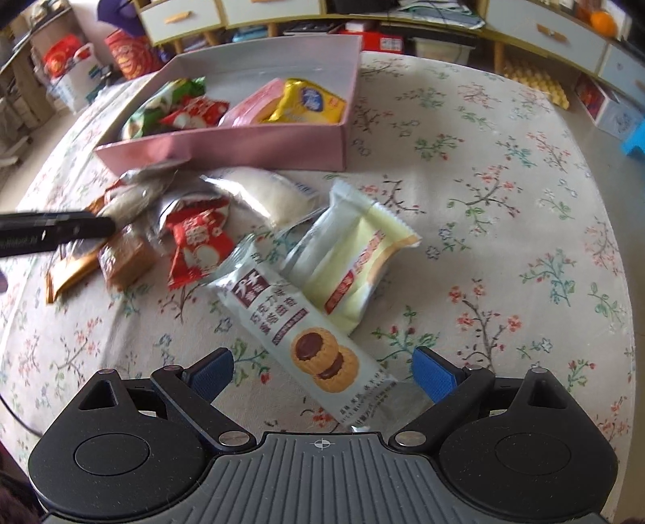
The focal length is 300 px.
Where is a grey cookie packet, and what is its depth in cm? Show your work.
Location: (298, 323)
Edge pixels: (290, 373), (333, 325)
Span in pixels = √((333 - 290)² + (373 - 325)²) = 64 px
Real span ≈ 3.3 cm
Depth = focal length × real span / span in pixels = 300 × 3.3 / 64 = 15.5 cm
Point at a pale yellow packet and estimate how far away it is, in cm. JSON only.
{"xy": [354, 266], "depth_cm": 17.1}
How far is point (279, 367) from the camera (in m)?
0.167
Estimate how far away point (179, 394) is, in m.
0.072
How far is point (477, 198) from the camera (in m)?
0.204
